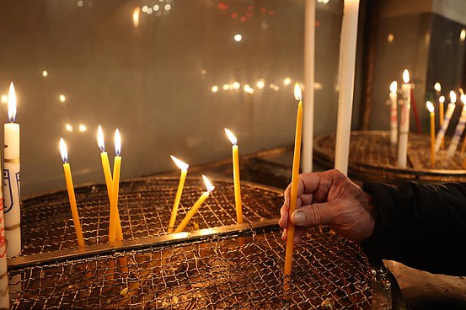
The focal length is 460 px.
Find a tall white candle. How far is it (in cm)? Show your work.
Location: (12, 178)
Edge pixels: (12, 82), (12, 255)
Size in pixels = 255 - 82 = 173 px
Actual size ~ 26.0 cm
Distance = focal length * actual size / size in pixels = 460 * 26.0 / 173 = 69.1 cm
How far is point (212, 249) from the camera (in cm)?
74.4
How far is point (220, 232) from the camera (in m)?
0.763
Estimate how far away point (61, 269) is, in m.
0.670
